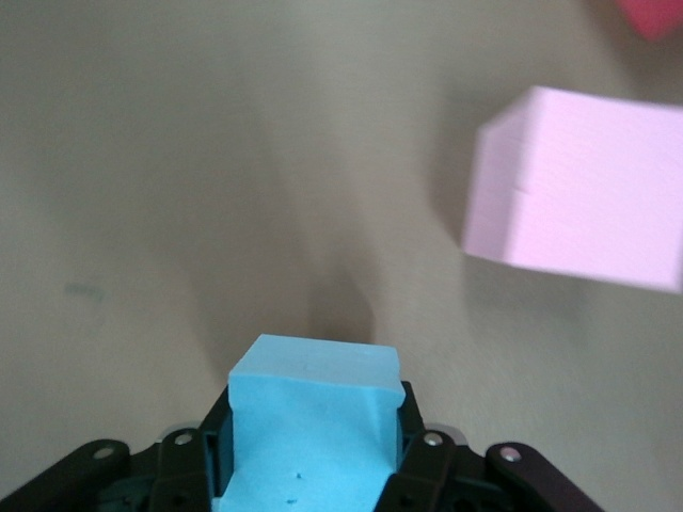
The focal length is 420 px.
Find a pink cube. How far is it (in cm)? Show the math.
Position in the image: (581, 191)
Endpoints: (570, 275), (596, 97)
Span in pixels = √((596 − 570)² + (275 − 97)²) = 180 px
True span ≈ 5.9 cm
Distance from the camera = focal length × true span / span in pixels = 420 × 5.9 / 180 = 13.8 cm
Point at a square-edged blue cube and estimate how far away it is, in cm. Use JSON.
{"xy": [313, 428], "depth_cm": 13.3}
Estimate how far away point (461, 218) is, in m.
0.201
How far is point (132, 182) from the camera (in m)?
0.202
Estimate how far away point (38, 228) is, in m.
0.204
